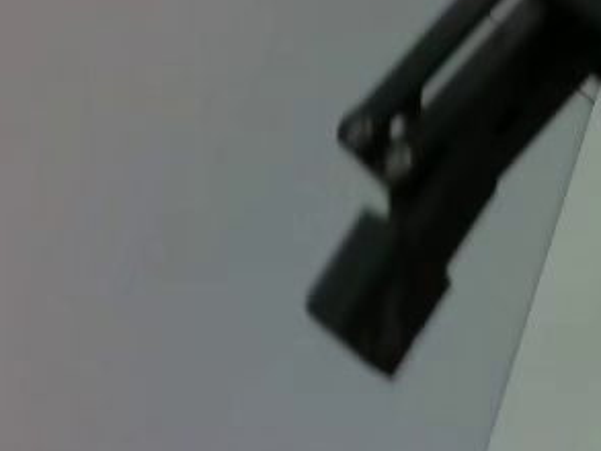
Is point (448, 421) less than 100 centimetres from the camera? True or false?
True.
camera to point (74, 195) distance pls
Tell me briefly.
Point (74, 195) sits about 50.6 centimetres away.
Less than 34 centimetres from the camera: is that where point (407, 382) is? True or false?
False.
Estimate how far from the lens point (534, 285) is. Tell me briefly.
Maybe 65.3 centimetres.
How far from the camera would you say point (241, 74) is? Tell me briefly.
Depth: 58.8 centimetres.
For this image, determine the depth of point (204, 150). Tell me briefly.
About 55.5 centimetres.
